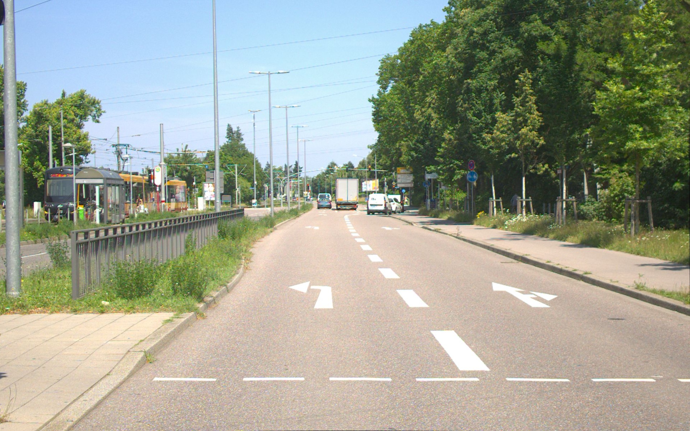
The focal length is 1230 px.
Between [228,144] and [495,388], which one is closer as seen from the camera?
[495,388]

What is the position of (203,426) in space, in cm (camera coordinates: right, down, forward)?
(-91, 140, 804)

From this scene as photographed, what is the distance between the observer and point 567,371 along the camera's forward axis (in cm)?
1057

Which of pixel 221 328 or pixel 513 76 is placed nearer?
pixel 221 328

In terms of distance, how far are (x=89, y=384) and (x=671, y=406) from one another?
172 inches

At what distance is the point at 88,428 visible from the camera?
26.0 ft

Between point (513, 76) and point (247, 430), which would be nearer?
point (247, 430)

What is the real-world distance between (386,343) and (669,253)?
50.3ft

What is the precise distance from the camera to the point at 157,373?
1033 centimetres

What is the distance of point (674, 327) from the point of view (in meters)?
14.1

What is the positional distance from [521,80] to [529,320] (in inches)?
1807

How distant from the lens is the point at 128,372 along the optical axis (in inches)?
397

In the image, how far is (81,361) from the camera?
10.6m

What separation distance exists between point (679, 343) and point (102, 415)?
6547 mm

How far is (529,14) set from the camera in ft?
205

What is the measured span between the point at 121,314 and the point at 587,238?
74.2 ft

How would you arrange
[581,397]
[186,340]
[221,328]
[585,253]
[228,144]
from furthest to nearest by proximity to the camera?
1. [228,144]
2. [585,253]
3. [221,328]
4. [186,340]
5. [581,397]

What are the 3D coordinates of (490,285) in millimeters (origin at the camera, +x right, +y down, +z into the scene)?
(2466, 1242, 20600)

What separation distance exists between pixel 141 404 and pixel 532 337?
5.34m

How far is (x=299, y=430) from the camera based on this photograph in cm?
788

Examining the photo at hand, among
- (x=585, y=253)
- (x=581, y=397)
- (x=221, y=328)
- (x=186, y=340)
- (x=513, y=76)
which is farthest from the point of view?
(x=513, y=76)

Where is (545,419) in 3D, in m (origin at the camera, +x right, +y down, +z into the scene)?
(1.37, 1.40, 8.32)

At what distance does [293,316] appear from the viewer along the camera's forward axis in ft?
50.3
